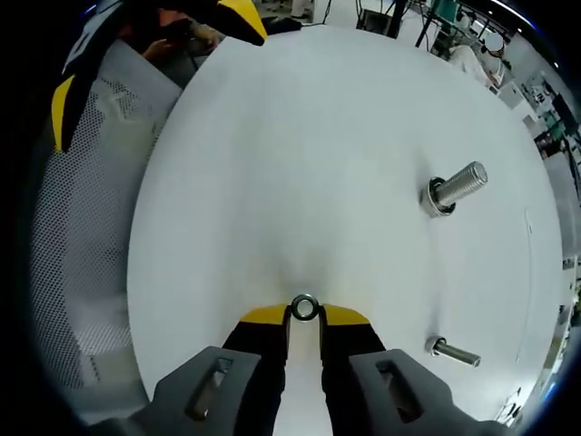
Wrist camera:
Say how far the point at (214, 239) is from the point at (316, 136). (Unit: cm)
approx 12.3 cm

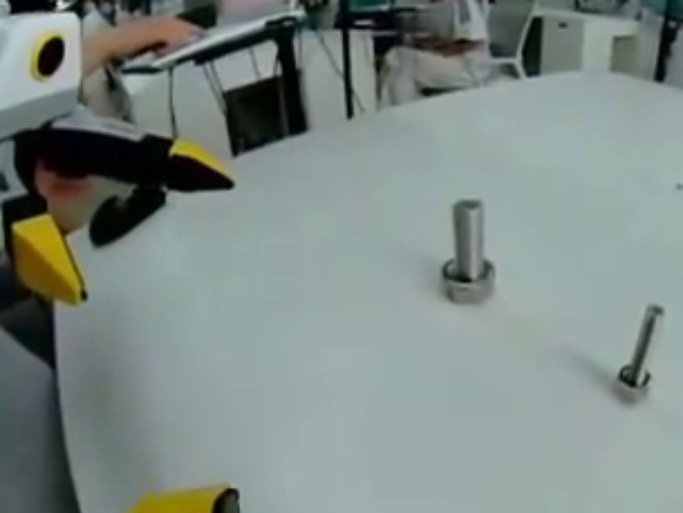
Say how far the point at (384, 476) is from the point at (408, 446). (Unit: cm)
approx 2.0 cm

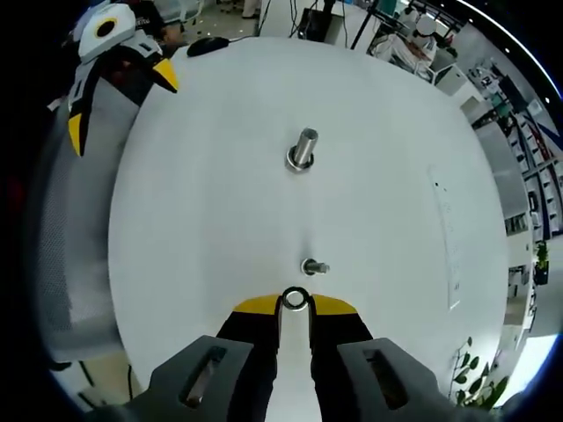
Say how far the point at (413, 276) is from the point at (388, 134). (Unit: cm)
approx 25.4 cm

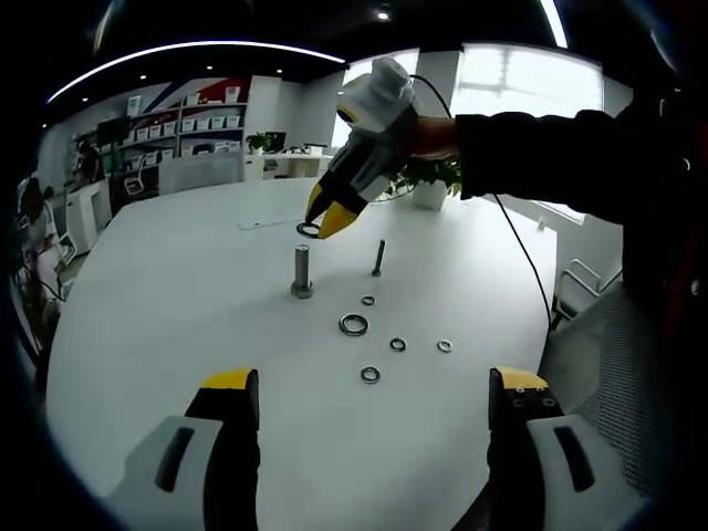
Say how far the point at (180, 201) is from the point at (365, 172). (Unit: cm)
approx 74.4 cm

